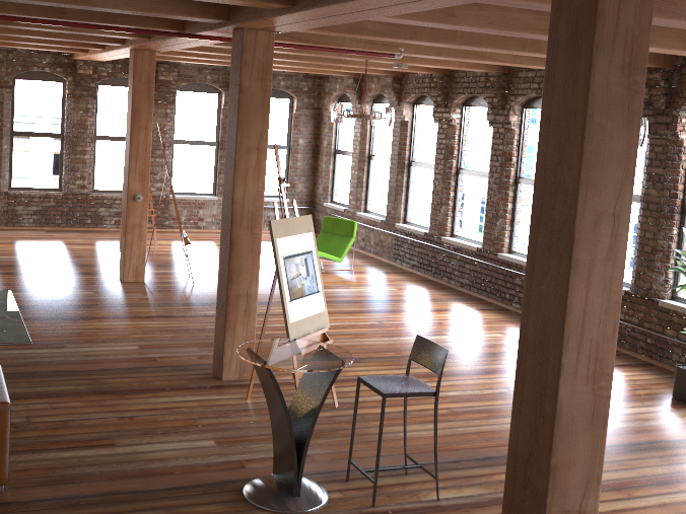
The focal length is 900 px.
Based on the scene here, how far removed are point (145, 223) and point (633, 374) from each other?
6.31 metres

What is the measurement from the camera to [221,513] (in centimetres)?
540

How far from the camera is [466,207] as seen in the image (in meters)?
13.4

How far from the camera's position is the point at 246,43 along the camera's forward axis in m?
7.51

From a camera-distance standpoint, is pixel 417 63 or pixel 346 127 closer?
pixel 417 63

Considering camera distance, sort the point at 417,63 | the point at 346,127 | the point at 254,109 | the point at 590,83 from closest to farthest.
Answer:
1. the point at 590,83
2. the point at 254,109
3. the point at 417,63
4. the point at 346,127

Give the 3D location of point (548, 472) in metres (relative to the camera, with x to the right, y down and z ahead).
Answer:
(0.86, 0.90, 3.89)

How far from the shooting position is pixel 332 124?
17463 millimetres

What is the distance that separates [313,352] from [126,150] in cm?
698

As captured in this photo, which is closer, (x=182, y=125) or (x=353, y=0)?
(x=353, y=0)

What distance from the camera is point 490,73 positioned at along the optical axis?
39.9 ft

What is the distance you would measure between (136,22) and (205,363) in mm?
3347

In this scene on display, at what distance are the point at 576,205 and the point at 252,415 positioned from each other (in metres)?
4.10

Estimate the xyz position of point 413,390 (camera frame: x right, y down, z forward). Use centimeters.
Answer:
(44, 84, 573)

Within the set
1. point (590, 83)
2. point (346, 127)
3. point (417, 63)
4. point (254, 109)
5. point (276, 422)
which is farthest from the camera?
point (346, 127)

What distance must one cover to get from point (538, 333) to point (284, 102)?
14.3 metres

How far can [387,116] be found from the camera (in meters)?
11.1

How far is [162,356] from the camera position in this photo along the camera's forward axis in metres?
8.57

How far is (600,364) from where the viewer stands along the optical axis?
3901 millimetres

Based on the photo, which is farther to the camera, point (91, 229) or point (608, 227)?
point (91, 229)

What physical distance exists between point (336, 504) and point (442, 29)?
4577 mm

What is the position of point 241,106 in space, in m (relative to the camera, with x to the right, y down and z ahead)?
(-0.87, -1.28, 7.59)

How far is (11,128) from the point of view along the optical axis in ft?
51.1
